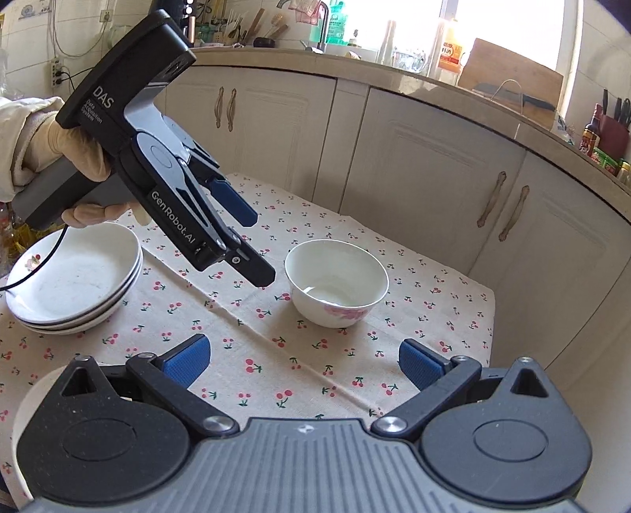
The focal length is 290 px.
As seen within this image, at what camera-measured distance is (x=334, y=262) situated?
13.46 inches

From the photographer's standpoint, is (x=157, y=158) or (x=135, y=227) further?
(x=135, y=227)

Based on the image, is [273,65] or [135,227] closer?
[135,227]

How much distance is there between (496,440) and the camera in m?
0.042

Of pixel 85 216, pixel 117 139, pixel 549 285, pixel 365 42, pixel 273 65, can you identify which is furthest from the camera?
pixel 365 42

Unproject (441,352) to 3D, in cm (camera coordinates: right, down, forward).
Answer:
(14.9, 9.1, 29.1)

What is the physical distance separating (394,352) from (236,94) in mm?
844

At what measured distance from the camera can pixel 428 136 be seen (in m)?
0.556

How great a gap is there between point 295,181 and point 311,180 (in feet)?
0.179

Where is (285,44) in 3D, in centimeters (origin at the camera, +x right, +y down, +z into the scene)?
(-8.8, -102.1, 104.5)

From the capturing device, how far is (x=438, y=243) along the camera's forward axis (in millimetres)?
658

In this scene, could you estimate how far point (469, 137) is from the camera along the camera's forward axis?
0.505m

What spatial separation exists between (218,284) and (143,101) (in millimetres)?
222

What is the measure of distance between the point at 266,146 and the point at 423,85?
48.6 centimetres

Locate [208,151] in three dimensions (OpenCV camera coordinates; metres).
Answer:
(-0.339, -0.417, 0.938)

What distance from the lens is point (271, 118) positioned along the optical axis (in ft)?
2.454

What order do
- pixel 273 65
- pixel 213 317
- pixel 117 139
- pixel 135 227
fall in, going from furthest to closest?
pixel 273 65, pixel 135 227, pixel 213 317, pixel 117 139

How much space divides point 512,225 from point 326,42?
3.331 feet

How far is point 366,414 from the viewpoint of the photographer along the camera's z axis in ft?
0.742

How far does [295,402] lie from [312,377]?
30 millimetres

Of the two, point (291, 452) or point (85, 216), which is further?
point (85, 216)

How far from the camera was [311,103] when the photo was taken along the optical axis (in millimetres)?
667

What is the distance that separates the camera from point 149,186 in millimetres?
133
